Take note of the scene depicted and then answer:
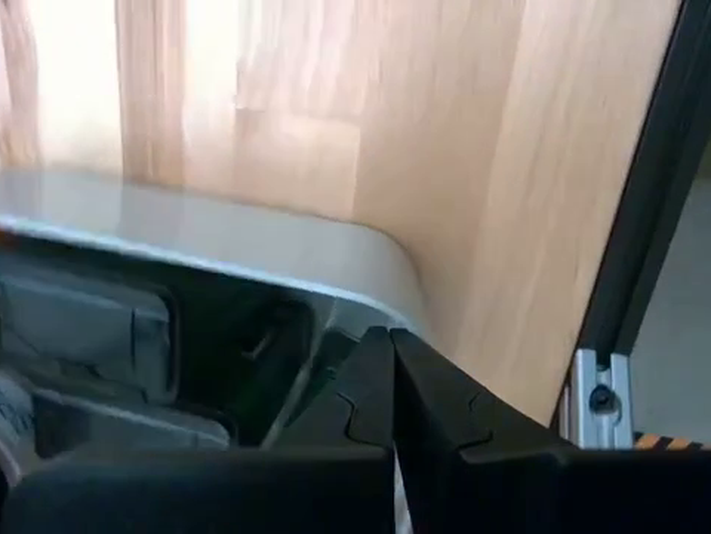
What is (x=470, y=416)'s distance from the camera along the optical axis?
65 mm

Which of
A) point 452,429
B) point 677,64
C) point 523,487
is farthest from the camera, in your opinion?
point 677,64

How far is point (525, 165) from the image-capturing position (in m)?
0.165

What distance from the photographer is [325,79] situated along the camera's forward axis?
16.5cm

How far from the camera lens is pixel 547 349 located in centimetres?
18.5

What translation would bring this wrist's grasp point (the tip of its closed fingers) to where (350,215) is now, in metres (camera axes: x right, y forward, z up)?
(-0.009, 0.069, 0.039)

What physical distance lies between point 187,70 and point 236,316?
94mm

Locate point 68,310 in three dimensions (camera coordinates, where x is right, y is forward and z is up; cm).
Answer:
(-7.5, 12.2, -1.1)

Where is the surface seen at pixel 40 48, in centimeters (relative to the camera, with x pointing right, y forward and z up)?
(-11.8, 17.5, 8.2)

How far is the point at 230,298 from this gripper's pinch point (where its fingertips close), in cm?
5.4

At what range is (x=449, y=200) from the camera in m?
0.172

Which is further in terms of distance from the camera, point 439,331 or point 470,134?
point 439,331

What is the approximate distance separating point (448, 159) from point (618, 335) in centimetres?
9.1

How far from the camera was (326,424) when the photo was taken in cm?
6.3

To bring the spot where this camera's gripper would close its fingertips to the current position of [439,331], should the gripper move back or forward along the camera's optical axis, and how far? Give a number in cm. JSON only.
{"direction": "forward", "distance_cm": 7.9}

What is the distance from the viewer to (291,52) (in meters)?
0.163

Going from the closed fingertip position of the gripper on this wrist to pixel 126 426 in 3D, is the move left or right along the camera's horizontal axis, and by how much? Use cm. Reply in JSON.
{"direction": "left", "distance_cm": 6.8}

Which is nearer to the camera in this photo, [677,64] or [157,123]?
[677,64]

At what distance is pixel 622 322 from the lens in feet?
0.580

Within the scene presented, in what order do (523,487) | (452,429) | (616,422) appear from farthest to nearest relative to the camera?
(616,422), (452,429), (523,487)

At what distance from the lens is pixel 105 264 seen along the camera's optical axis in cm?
12.7

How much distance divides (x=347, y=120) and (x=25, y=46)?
0.126 meters

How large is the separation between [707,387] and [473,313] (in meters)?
1.069

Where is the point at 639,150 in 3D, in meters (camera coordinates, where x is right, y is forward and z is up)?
(0.092, 0.158, 0.038)

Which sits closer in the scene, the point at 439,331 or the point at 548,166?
the point at 548,166

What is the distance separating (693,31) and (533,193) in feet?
0.208

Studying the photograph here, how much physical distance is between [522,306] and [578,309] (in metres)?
0.020
